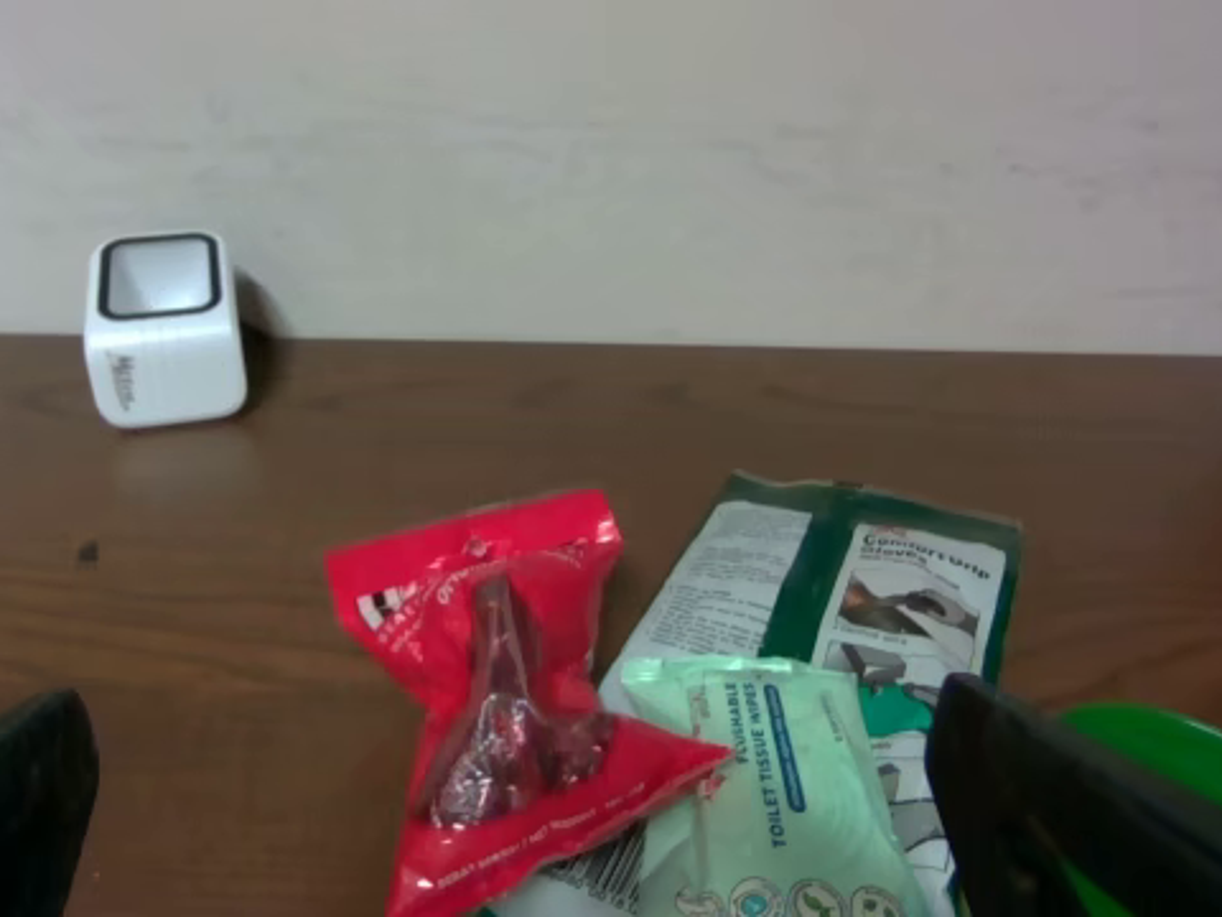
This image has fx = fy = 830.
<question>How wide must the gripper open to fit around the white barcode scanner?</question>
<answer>About 3.3 in across.</answer>
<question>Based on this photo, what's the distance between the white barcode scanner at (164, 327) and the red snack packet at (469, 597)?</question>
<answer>About 11.7 in apart.</answer>
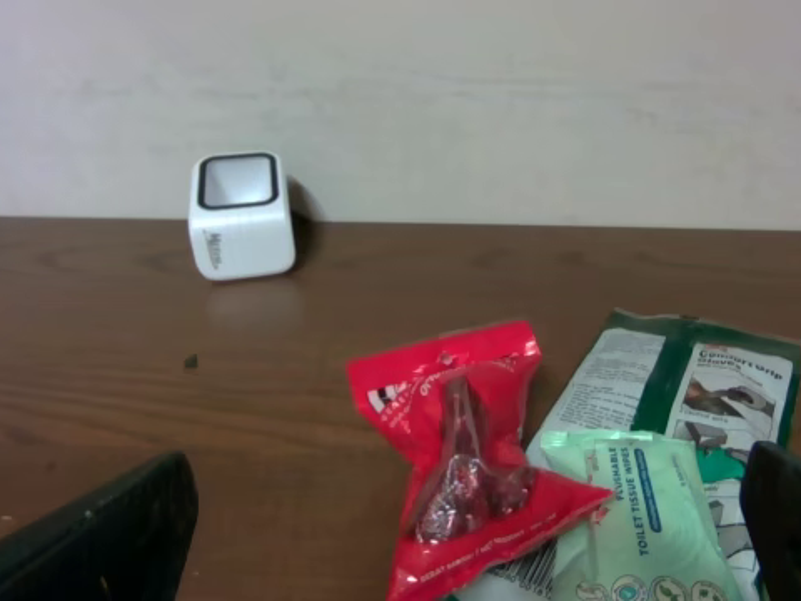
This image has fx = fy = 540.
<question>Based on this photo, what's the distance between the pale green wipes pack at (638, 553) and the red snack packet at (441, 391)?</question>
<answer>About 4.4 in apart.</answer>
